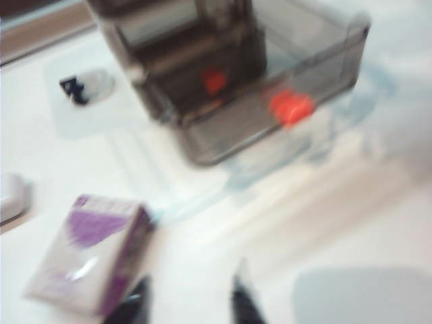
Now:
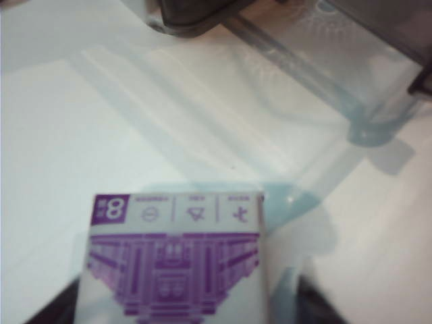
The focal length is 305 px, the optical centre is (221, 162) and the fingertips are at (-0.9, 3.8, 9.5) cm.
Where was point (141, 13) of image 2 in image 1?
[146, 111]
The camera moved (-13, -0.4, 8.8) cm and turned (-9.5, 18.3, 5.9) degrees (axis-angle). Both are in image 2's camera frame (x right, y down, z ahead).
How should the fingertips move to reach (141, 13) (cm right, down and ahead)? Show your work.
Same point in image 1: (146, 111)
Lens distortion: small
Corrected for the turn = (146, 111) rotated by (9.5, -18.3, -5.9) degrees = (14, 60)
Disparity in x = 14 - 141 = -127 px
Pixels from centre = 14 - 221 = -207 px
Depth = (focal length * move right - pixels from centre * move ahead) / disparity = (305 * (-13) - (-207) * 8.8) / (-127) = (-3965 - (-1821.6)) / (-127) = -2143.4 / (-127) = 16.9 cm
Right of the camera = (x - centre x) * depth / focal length = (141 - 221) * 16.9 / 305 = -4.4 cm
Down from the camera = (y - centre y) * depth / focal length = (13 - 162) * 16.9 / 305 = -8.3 cm
Offset = (right, down, depth) - fingertips = (-4.4, -8.3, 16.9) - (-0.9, 3.8, 9.5) = (-3.5, -12.1, 7.4) cm
Would the fingertips close on that exact spot? no
